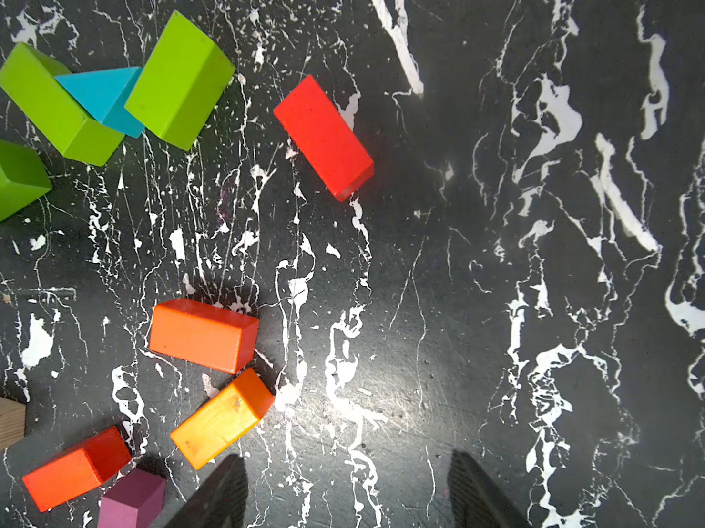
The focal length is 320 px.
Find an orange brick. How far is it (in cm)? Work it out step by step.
Location: (221, 419)
Edge pixels: (208, 400), (240, 438)
Size in pixels = sqrt((240 - 208)^2 + (438 - 400)^2) = 50 px
Physical size: about 3.1 cm
Distance from the camera = focal length * physical size / size in pixels = 320 * 3.1 / 50 = 19.8 cm
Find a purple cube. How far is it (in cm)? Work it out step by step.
Location: (131, 505)
Edge pixels: (104, 495), (157, 516)
Size in pixels = sqrt((157 - 104)^2 + (516 - 495)^2) = 57 px
Physical size: about 4.1 cm
Distance from the camera = focal length * physical size / size in pixels = 320 * 4.1 / 57 = 23.0 cm
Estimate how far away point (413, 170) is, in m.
0.20
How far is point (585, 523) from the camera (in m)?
0.22
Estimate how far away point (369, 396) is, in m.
0.23
